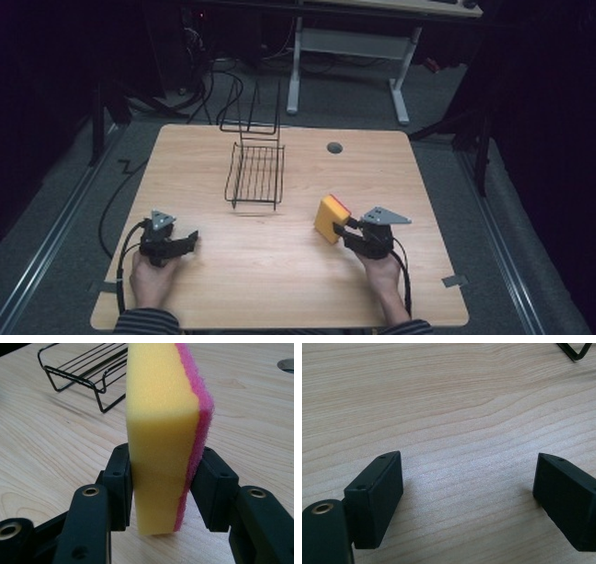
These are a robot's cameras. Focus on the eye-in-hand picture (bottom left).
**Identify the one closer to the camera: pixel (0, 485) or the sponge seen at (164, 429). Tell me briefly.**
The sponge seen at (164, 429) is closest.

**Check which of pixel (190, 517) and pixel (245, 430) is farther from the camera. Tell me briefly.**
Pixel (245, 430) is the farther one.

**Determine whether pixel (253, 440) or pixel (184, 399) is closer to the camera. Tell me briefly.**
Pixel (184, 399) is the nearer one.

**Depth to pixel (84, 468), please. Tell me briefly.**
Around 8.2 inches.

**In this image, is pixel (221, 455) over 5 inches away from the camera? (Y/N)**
Y

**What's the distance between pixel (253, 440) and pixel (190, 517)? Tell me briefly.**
It comes to 4.4 inches.

